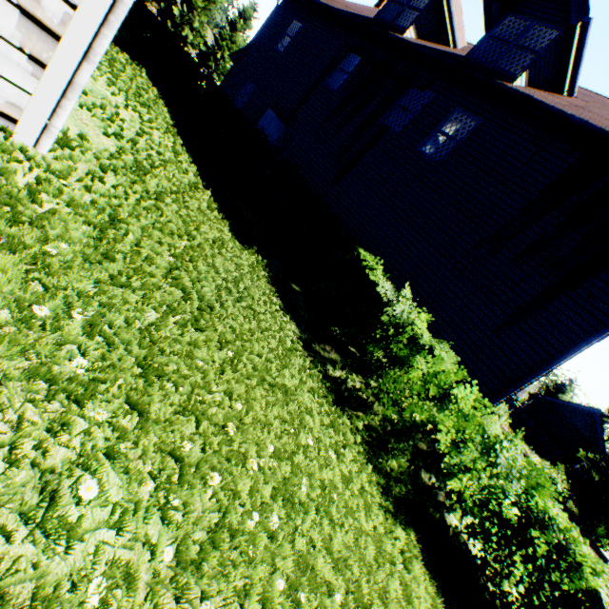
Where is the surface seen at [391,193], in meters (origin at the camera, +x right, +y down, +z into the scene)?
(2.84, -3.62, 9.94)

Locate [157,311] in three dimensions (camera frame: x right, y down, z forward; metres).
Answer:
(-1.18, 0.06, 2.45)

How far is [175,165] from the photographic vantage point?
500 centimetres

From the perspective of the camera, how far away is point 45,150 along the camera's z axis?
261 centimetres

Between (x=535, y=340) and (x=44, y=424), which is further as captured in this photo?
(x=535, y=340)

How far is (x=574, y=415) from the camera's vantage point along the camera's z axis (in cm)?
2689

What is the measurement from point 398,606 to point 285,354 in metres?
2.55

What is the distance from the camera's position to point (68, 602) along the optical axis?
47.1 inches

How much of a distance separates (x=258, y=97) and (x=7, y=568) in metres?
18.0

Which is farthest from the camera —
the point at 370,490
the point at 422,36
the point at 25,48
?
the point at 422,36

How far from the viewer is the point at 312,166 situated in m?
12.1

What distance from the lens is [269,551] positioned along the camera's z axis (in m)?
1.94

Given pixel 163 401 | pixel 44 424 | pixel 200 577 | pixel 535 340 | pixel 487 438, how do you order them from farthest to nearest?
pixel 535 340 → pixel 487 438 → pixel 163 401 → pixel 200 577 → pixel 44 424

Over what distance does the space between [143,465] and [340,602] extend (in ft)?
5.95

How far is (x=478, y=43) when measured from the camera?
380 inches

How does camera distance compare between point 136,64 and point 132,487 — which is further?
point 136,64

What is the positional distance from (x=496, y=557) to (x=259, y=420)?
361cm

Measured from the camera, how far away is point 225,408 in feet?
8.05

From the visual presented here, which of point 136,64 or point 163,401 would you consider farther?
point 136,64

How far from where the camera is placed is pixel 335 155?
11.6 meters

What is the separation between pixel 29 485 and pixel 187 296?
175 centimetres

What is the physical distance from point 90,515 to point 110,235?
2.01m

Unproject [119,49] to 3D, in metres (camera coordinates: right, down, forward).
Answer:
(-4.82, -6.64, 7.94)
